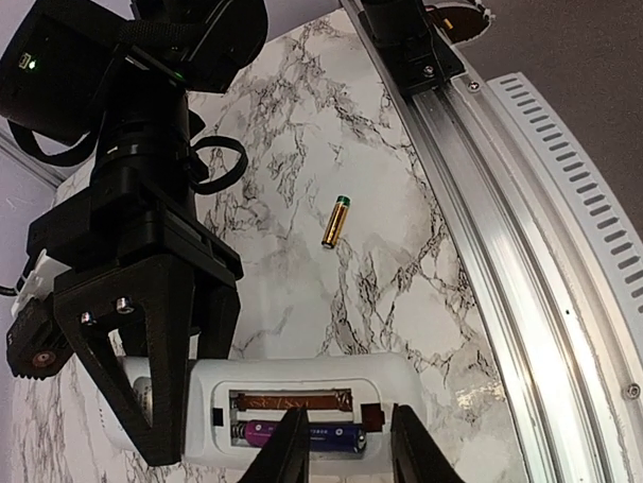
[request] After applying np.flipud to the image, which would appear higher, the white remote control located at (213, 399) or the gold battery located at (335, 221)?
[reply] the white remote control
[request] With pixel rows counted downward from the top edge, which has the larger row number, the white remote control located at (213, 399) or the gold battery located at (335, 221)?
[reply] the white remote control
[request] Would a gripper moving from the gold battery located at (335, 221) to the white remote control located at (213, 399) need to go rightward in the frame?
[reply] no
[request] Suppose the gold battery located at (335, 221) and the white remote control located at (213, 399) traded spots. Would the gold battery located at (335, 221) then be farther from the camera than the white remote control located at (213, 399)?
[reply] no
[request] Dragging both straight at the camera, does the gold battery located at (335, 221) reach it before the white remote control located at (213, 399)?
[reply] no
